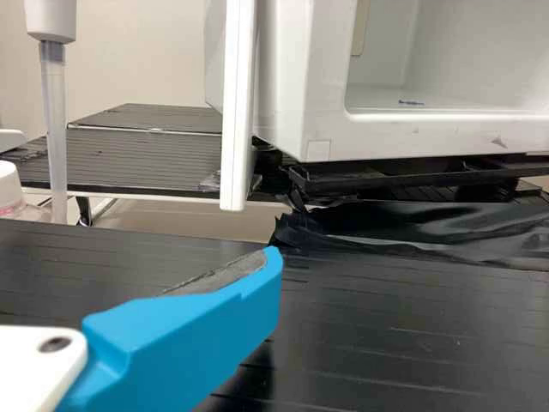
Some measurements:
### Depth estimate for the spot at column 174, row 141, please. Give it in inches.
20.8 inches

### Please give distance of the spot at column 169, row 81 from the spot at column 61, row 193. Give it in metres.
0.633 metres

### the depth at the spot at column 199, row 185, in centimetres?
36.2 centimetres

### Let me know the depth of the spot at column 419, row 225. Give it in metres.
0.310 metres

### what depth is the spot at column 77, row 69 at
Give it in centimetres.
87.3 centimetres

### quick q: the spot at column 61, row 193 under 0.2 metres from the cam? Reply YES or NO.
NO

